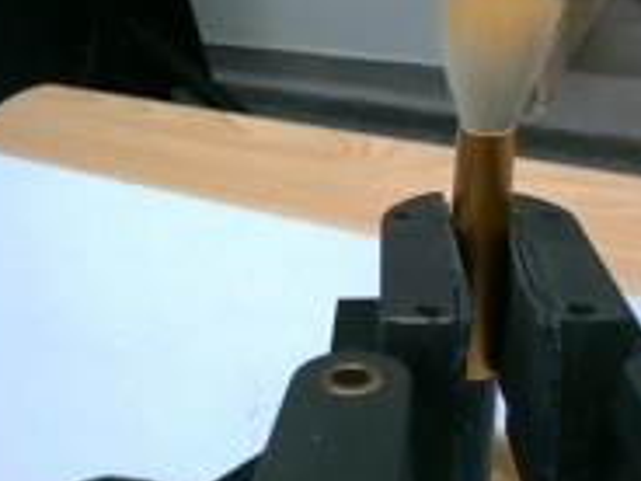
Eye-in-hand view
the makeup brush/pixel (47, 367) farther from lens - Pixel (47, 367).
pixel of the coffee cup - Coffee cup not visible.
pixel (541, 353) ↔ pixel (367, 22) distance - 1528 mm.
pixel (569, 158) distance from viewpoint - 1323 mm.
